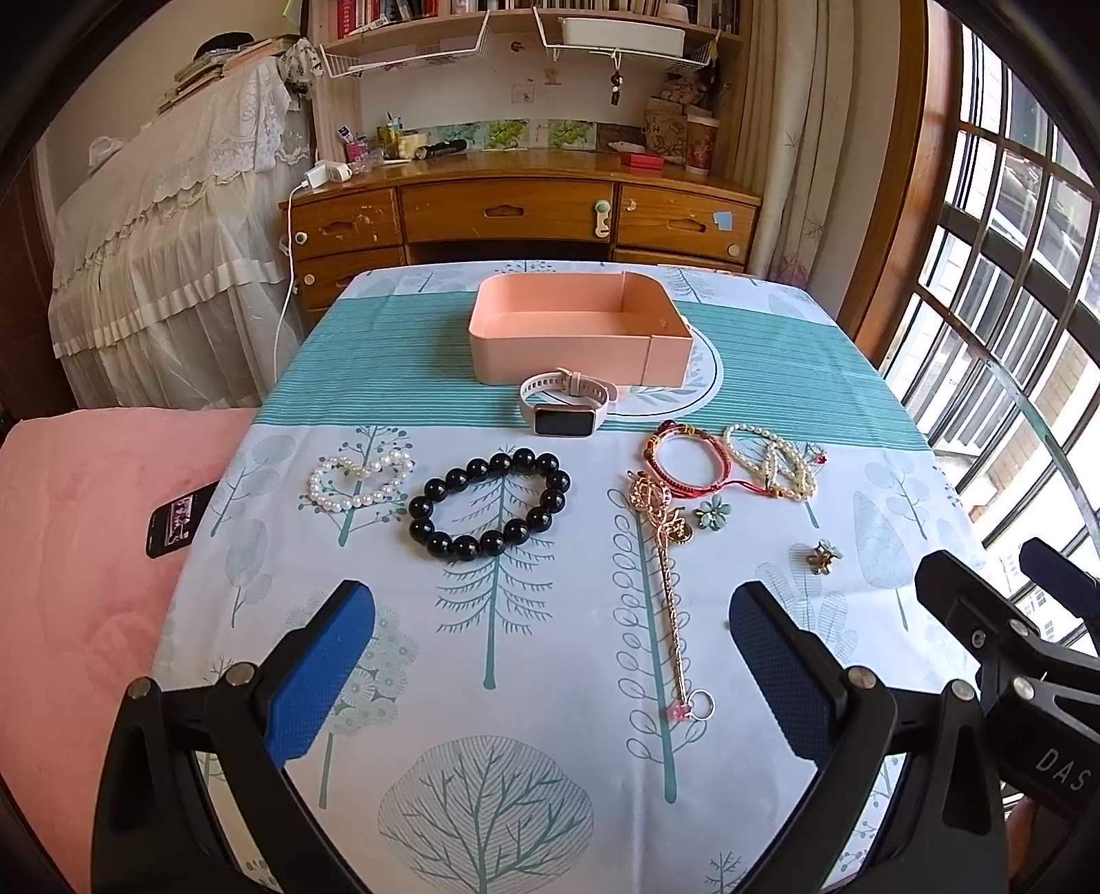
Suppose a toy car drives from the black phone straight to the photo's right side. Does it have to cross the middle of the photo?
yes
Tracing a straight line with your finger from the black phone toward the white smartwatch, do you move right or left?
right
